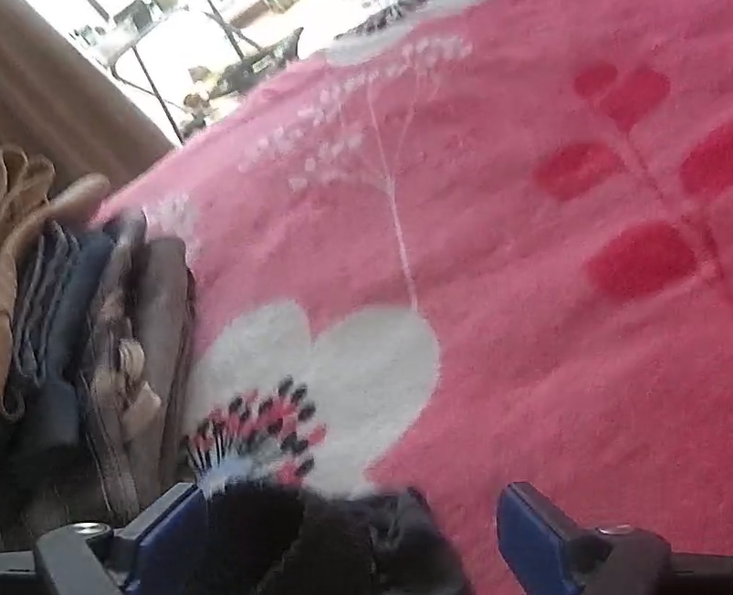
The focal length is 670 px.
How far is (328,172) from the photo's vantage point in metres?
0.485

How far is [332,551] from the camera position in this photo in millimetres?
221

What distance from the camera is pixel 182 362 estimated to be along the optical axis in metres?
0.404

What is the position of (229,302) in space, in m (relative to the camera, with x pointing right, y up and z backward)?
(-0.088, -0.003, -0.446)

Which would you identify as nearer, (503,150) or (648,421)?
(648,421)

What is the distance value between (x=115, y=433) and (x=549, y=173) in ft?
0.863

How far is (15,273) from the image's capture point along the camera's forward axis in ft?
1.133

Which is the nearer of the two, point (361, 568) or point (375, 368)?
point (361, 568)

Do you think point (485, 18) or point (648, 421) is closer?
point (648, 421)

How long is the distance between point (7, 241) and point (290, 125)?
283mm

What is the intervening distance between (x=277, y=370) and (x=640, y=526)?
220 mm

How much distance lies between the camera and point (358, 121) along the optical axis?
1.679 ft

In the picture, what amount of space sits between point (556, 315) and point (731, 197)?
0.318 ft

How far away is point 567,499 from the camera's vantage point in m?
0.228

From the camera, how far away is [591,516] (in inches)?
8.59

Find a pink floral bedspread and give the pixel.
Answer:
(725, 163)

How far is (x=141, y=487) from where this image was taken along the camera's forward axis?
32.5 cm

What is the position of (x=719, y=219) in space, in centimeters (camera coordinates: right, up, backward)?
(15.3, 3.5, -27.3)
